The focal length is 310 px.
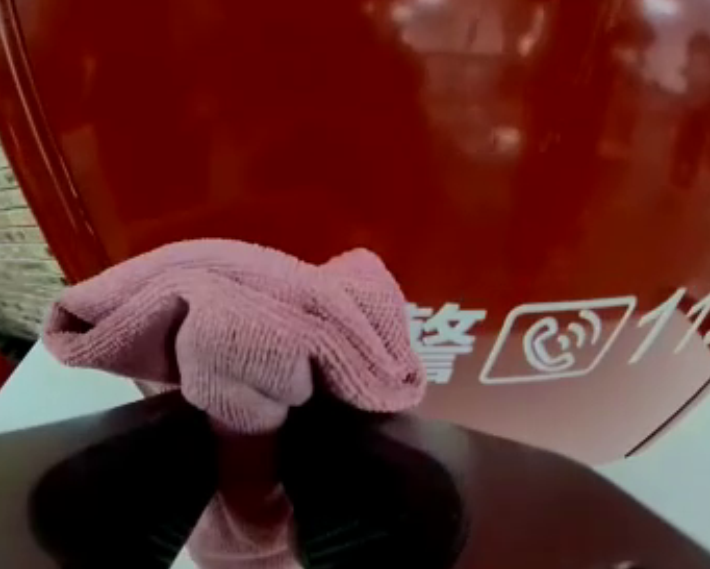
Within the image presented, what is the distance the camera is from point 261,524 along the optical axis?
0.098 metres

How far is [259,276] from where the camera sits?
78mm

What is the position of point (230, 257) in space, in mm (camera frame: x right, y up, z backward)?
(-32, 6, -77)

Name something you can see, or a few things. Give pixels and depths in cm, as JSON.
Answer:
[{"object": "pink cloth", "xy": [232, 328], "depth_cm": 7.1}]

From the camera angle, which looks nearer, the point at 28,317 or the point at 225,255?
the point at 225,255

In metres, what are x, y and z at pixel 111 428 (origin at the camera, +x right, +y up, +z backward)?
(-0.052, -0.036, -0.056)

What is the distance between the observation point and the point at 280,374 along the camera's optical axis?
0.076m

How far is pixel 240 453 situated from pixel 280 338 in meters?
0.041

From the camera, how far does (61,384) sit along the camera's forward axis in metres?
0.236

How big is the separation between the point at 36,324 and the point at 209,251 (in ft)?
4.655

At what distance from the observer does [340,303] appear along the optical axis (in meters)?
0.083

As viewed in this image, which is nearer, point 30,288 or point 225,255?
point 225,255

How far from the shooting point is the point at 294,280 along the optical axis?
80 millimetres

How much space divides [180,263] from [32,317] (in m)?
1.394

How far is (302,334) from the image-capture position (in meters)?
0.078

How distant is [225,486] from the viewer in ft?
0.298

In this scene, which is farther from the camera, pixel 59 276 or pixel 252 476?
pixel 59 276
